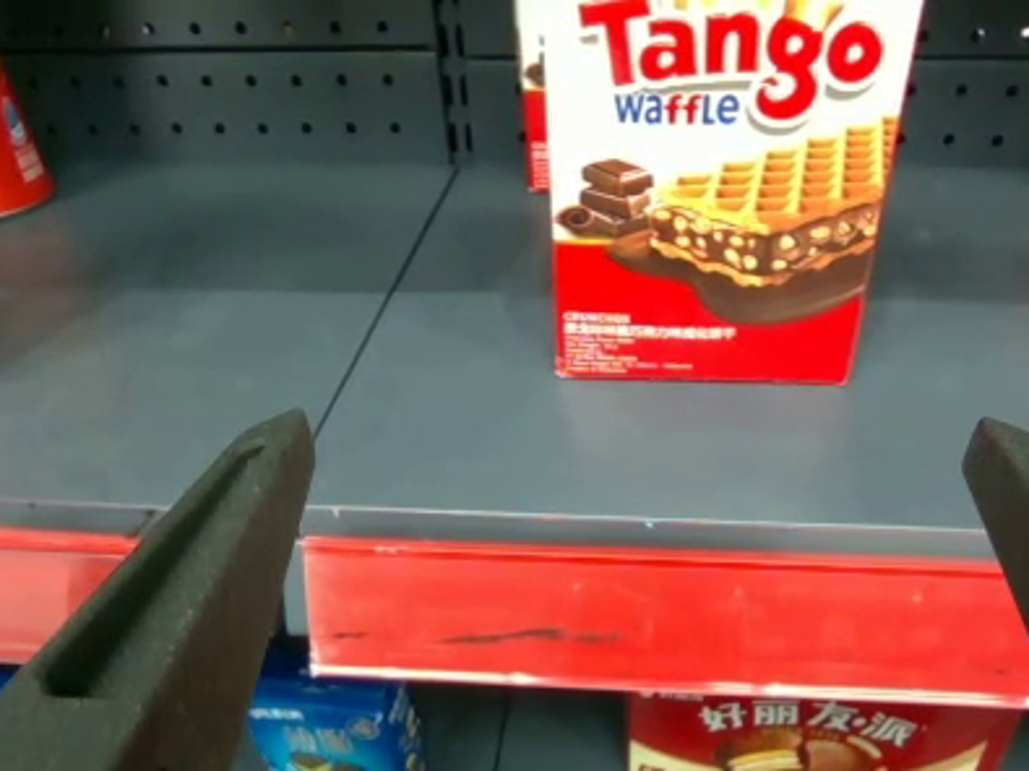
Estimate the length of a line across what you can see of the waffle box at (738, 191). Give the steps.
Actual size ≈ 9.6 cm
Edge pixels: (550, 191), (887, 191)
Size in pixels = 887 − 550 = 337 px
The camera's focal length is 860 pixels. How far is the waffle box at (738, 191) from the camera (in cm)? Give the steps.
Depth = focal length × actual size / size in pixels = 860 × 9.6 / 337 = 24.5 cm
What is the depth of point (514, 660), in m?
0.233
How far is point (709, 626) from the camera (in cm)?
22.8
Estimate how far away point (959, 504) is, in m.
0.233
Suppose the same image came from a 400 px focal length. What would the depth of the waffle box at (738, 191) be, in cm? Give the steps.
Depth = focal length × actual size / size in pixels = 400 × 9.6 / 337 = 11.4 cm
